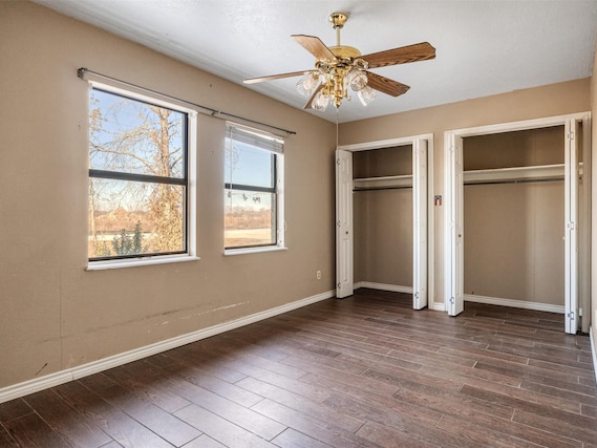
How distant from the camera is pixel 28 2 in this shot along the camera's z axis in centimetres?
258

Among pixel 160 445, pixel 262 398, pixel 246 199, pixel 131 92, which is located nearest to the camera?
pixel 160 445

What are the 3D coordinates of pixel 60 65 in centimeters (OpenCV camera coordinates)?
(-176, -117, 274)

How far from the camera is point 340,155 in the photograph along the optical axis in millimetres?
5515

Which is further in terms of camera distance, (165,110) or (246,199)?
(246,199)

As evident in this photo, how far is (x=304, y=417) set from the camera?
226cm

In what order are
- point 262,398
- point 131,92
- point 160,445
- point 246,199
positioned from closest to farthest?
point 160,445, point 262,398, point 131,92, point 246,199

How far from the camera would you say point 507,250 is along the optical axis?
5.04 meters

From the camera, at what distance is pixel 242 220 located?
4329mm

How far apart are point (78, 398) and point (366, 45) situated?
140 inches

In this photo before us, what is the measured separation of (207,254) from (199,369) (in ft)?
3.93

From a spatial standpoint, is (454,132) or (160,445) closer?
(160,445)

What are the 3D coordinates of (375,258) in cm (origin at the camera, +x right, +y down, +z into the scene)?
(133, 60, 634)

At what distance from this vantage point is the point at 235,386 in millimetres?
2670

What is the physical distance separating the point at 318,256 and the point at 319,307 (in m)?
0.78

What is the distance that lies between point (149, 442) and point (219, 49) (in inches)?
122

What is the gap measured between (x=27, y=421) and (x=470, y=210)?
5.37m

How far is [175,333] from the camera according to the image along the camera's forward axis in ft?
11.5

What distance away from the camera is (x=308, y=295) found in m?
5.21

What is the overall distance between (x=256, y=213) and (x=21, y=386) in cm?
272

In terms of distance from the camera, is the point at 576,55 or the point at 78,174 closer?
the point at 78,174

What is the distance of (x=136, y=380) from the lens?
2782mm

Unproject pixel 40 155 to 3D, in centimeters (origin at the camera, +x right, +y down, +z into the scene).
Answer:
(-184, -49, 263)
